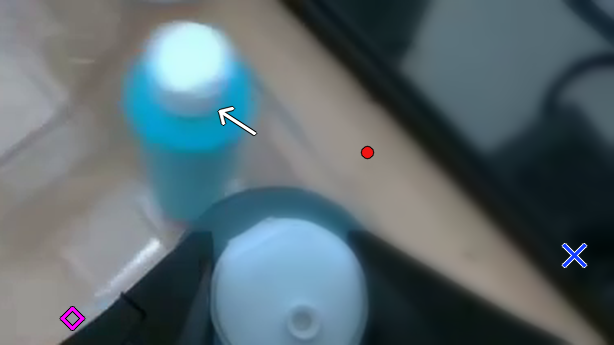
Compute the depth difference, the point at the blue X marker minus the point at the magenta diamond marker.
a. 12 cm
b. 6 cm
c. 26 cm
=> b. 6 cm
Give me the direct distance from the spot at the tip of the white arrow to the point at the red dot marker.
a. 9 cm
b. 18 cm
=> b. 18 cm
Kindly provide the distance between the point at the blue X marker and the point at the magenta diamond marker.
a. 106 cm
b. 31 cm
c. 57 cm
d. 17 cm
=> b. 31 cm
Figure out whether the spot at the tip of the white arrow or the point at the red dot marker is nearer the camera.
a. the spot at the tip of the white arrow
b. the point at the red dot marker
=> a. the spot at the tip of the white arrow
